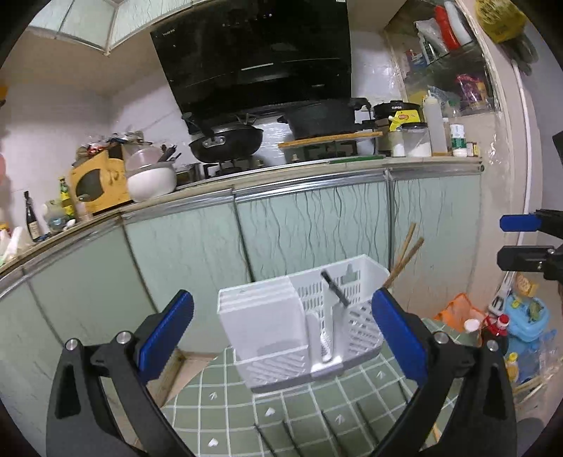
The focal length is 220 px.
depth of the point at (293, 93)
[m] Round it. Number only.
0.92

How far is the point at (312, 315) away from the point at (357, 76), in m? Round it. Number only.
1.26

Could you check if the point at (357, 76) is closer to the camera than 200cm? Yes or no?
Yes

